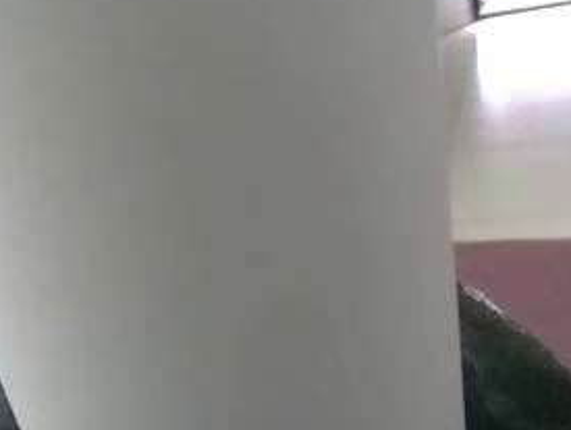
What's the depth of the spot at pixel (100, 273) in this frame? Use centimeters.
Around 5.2 cm.

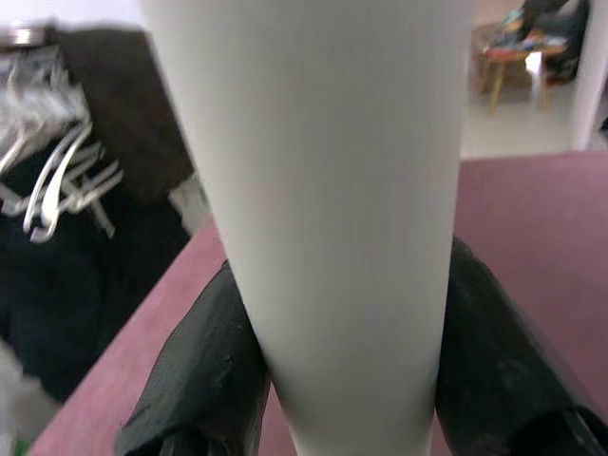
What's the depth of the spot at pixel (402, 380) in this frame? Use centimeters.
Around 6.3 cm.

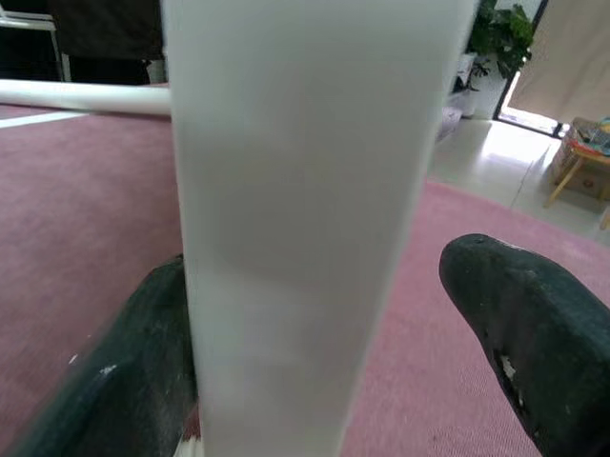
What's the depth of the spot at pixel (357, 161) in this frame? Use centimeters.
Around 5.6 cm.

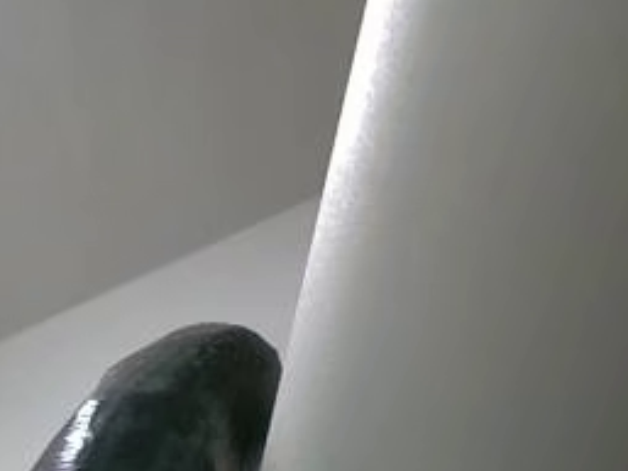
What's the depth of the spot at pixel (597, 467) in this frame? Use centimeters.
Around 6.2 cm.

